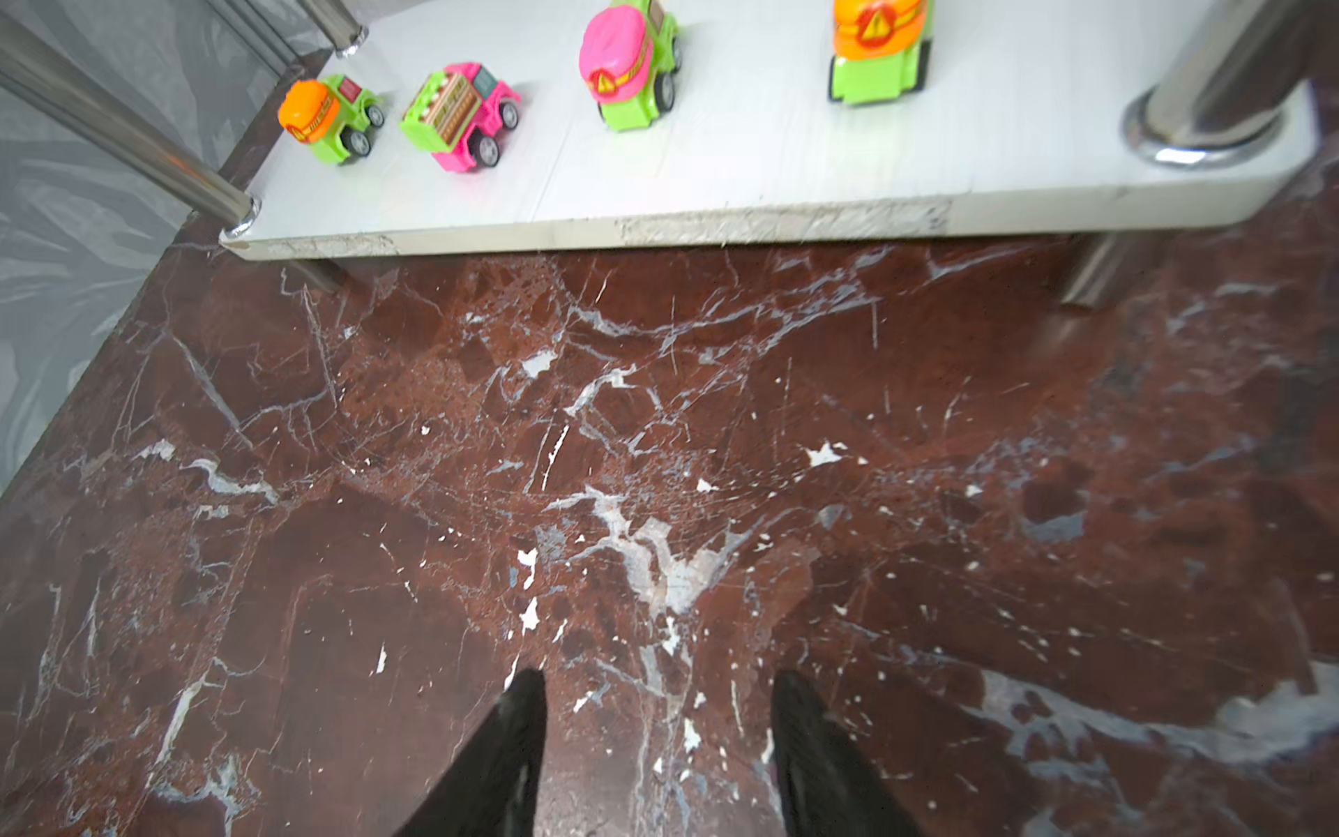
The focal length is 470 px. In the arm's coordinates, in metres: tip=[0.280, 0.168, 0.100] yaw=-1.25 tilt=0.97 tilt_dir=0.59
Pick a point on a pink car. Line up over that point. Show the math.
Pink car: at (462, 109)
Going straight down, the gripper lands at: (739, 679)
Offset right in the image ≈ -0.087 m
Offset up in the image ≈ 0.218 m
Image right, in the arm's axes = (cos(yaw), sin(yaw)) = (cos(-1.25), sin(-1.25)) = (0.315, -0.949)
Image up, in the arm's axes = (-sin(yaw), cos(yaw)) = (0.949, 0.315)
Move = offset right · image right + offset up · image up = -0.087 · (0.315, -0.949) + 0.218 · (0.949, 0.315) = (0.179, 0.151) m
Target = tip + move = (0.280, 0.168) + (0.179, 0.151) = (0.459, 0.319) m
Distance to move = √(0.179² + 0.151²) = 0.234 m
Lined up before moving (within 0.02 m)? 0.234 ≥ 0.02, so no
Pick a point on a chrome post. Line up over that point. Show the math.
Chrome post: at (1206, 120)
Going straight down, the gripper lands at: (739, 679)
Offset right in the image ≈ 0.141 m
Offset up in the image ≈ 0.116 m
Image right, in the arm's axes = (cos(yaw), sin(yaw)) = (cos(-1.25), sin(-1.25)) = (0.315, -0.949)
Image up, in the arm's axes = (-sin(yaw), cos(yaw)) = (0.949, 0.315)
Move = offset right · image right + offset up · image up = 0.141 · (0.315, -0.949) + 0.116 · (0.949, 0.315) = (0.154, -0.097) m
Target = tip + move = (0.280, 0.168) + (0.154, -0.097) = (0.434, 0.071) m
Distance to move = √(0.154² + (-0.097)²) = 0.182 m
Lined up before moving (within 0.02 m)? 0.182 ≥ 0.02, so no
